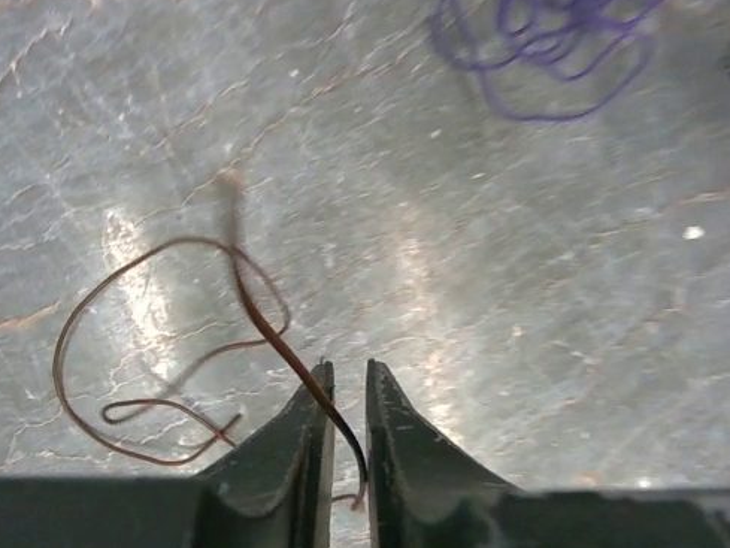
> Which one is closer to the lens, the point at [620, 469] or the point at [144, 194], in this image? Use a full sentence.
Of the point at [144, 194] and the point at [620, 469], the one nearer the lens is the point at [144, 194].
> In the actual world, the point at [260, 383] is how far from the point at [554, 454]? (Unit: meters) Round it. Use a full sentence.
The real-world distance between the point at [260, 383] and the point at [554, 454] is approximately 0.15 m.
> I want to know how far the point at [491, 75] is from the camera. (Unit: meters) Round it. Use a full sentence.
The depth at the point at [491, 75] is 0.25 m.
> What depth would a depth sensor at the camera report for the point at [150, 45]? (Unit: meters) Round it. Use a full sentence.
From the viewpoint of this photo, the point at [150, 45] is 0.22 m away.
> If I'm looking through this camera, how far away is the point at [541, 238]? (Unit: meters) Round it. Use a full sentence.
The point at [541, 238] sits 0.27 m from the camera.
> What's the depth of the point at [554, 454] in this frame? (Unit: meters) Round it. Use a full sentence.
The z-distance from the camera to the point at [554, 454] is 0.28 m.
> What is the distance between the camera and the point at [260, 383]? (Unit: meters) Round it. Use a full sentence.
As far as I can tell, the point at [260, 383] is 0.25 m from the camera.
